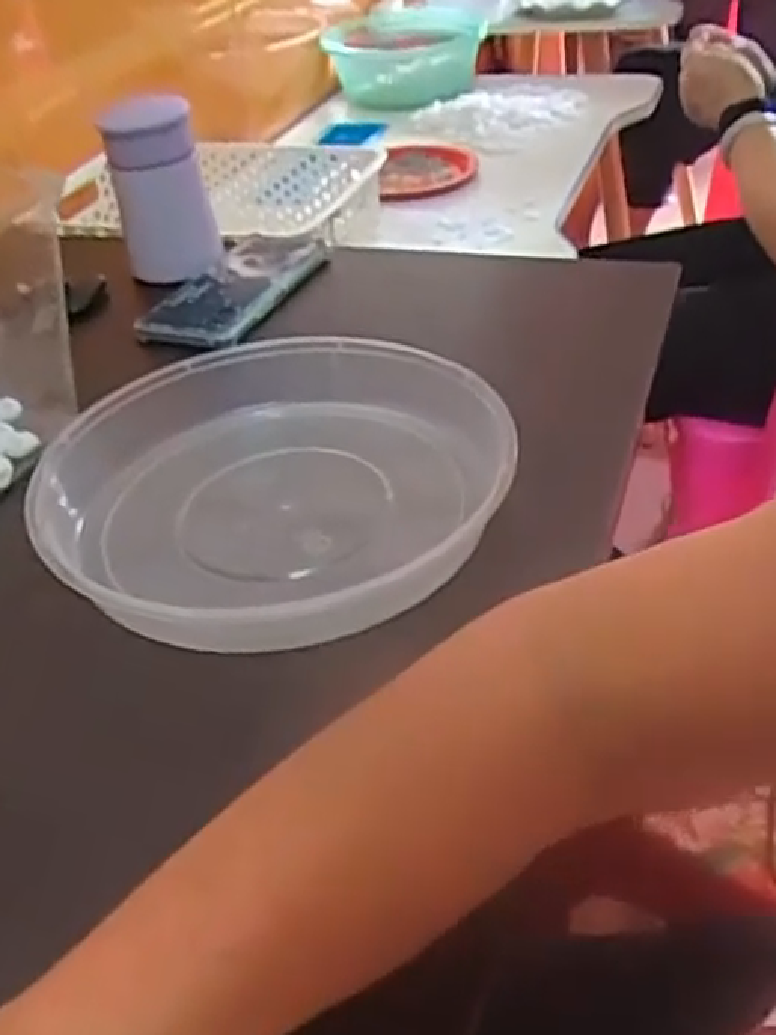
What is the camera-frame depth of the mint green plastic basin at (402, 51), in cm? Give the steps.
Edges: (320, 47), (486, 21)
True span across the line of sight ~ 25.8 cm
Span in the image = sqrt((486 - 320)**2 + (47 - 21)**2) = 168 px
Focal length ~ 1060 px
Depth = focal length * true span / span in the image = 1060 * 25.8 / 168 = 162.8 cm
